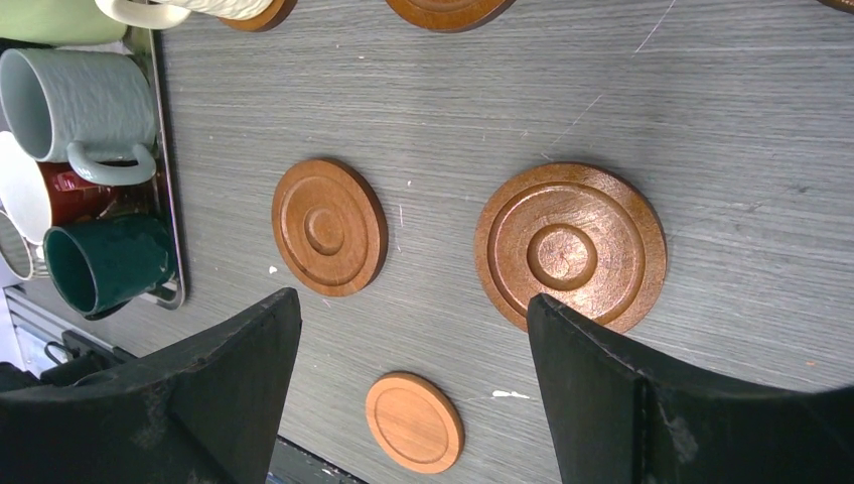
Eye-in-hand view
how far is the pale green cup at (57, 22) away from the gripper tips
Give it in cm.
40.8 cm
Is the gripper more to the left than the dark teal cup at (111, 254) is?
No
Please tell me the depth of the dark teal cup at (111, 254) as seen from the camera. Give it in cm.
40.9 cm
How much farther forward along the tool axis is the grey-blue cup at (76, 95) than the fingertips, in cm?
24.6 cm
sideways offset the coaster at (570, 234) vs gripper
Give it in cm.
Right by 8.9 cm
